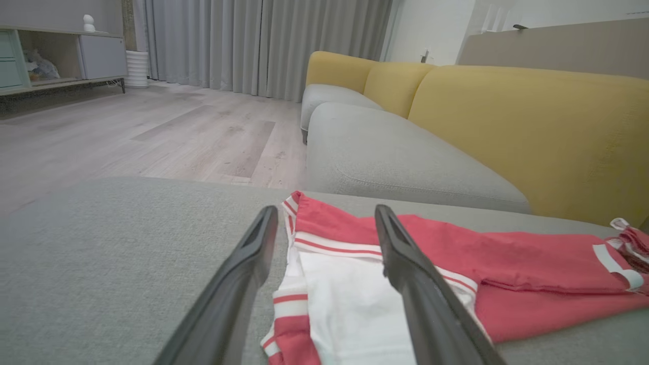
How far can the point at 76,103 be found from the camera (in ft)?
5.770

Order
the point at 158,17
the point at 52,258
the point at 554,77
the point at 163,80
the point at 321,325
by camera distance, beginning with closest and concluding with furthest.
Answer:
the point at 321,325
the point at 52,258
the point at 554,77
the point at 158,17
the point at 163,80

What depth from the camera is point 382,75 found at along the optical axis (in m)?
2.087

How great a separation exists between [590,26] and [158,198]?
1437mm

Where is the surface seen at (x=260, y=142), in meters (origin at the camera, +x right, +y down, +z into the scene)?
(-0.428, -0.346, 1.678)

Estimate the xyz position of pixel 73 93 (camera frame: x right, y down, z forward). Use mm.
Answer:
(-2100, -836, 1964)

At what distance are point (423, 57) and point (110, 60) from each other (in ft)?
8.681

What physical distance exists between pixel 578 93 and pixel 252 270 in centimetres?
90.9

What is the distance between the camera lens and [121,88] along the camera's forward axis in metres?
2.413

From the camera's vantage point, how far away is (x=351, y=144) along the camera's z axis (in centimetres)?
71.1

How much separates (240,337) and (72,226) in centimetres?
28.3

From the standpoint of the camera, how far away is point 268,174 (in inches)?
49.17

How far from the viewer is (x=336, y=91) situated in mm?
1998

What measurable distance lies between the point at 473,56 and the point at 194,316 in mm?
1907

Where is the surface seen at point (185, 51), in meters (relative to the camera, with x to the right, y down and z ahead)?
(-1.740, -1.782, 3.054)

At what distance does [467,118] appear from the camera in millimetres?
1005

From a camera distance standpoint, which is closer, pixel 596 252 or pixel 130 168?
pixel 596 252

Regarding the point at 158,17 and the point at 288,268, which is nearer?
the point at 288,268

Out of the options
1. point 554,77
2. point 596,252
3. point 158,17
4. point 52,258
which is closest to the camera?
point 52,258

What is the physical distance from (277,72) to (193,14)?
116.0 centimetres

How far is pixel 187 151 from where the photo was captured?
4.366 feet

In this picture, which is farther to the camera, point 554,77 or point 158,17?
point 158,17

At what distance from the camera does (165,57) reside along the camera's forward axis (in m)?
3.056
